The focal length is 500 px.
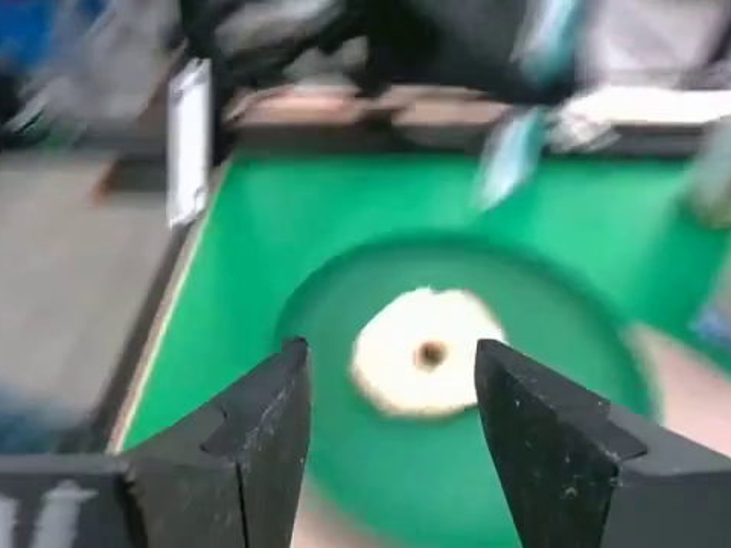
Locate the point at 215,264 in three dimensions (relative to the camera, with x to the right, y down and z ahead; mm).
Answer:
(-141, -9, 458)

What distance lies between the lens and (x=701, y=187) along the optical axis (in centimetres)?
49.6

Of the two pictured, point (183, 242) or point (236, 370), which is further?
point (183, 242)

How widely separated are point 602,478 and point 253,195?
51.2 cm

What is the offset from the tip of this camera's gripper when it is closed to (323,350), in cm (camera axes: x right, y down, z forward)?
(-3.8, 3.7, 24.8)

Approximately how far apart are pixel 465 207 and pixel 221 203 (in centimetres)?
26.1

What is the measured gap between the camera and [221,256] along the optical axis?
465 mm

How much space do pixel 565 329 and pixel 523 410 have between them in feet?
1.051

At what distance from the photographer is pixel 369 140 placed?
59.4 centimetres

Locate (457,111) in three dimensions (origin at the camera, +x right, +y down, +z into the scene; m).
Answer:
(0.116, -0.205, 0.624)

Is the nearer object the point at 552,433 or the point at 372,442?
the point at 552,433

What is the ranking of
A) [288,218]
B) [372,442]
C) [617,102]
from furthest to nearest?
1. [617,102]
2. [288,218]
3. [372,442]

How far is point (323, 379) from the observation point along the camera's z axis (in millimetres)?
341

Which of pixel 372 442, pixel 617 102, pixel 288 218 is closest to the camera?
pixel 372 442

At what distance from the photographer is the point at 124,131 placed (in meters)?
0.609

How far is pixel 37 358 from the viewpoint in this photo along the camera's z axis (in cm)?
127.8

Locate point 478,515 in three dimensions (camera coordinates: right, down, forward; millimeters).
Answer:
(63, 135, 274)

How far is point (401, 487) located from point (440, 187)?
34.3cm

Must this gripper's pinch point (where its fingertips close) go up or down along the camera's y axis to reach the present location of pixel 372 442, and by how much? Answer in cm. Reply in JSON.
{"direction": "down", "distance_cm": 8.8}

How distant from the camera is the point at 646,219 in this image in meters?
0.499

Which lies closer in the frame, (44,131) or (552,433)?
(552,433)

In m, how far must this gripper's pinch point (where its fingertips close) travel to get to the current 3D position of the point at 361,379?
0.229

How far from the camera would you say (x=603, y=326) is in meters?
0.362

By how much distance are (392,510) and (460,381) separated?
96 millimetres

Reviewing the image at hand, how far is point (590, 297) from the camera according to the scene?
373 millimetres

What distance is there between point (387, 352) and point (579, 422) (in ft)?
0.906

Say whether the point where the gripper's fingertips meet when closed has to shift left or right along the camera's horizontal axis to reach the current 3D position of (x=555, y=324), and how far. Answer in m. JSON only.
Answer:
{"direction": "right", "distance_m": 0.138}
